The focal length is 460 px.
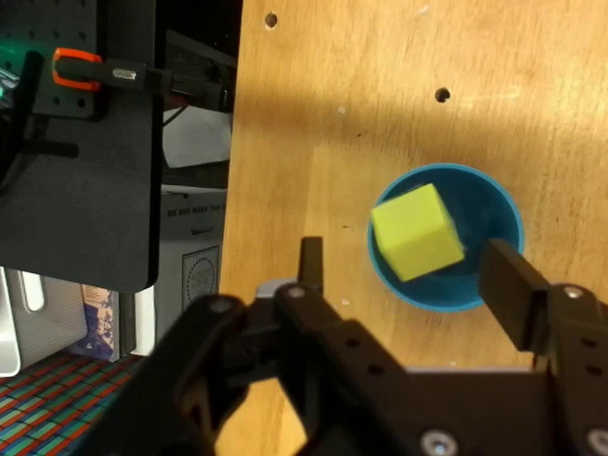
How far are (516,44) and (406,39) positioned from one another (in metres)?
0.069

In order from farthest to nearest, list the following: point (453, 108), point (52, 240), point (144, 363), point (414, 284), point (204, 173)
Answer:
point (204, 173) → point (52, 240) → point (453, 108) → point (414, 284) → point (144, 363)

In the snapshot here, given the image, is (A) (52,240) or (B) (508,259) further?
(A) (52,240)

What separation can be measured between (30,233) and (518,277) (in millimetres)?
445

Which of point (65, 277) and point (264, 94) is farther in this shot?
point (65, 277)

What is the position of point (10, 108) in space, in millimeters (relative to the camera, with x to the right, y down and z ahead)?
(-247, -101, 405)

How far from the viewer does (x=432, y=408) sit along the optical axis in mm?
75

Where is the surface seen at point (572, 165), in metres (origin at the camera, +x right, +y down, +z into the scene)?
(0.171, -0.040, 0.288)

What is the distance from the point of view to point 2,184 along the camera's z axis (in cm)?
44.7

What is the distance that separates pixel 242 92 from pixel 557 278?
26.0 centimetres

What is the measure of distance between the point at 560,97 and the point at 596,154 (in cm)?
4.3

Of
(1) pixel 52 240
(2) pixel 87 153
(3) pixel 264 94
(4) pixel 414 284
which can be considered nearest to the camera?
(4) pixel 414 284

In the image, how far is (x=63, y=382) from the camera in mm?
958

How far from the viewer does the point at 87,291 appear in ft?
3.017

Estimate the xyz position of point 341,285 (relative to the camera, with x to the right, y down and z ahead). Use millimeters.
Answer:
(29, 44, 352)

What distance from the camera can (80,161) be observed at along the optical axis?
415mm

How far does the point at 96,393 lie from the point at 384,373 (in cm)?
99.2

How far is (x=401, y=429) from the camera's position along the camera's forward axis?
2.77 inches

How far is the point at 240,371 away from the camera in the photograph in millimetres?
116

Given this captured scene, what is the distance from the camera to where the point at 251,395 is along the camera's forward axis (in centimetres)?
39.4

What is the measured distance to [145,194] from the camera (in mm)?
400

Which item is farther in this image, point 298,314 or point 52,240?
point 52,240

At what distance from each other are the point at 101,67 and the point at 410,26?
8.78 inches
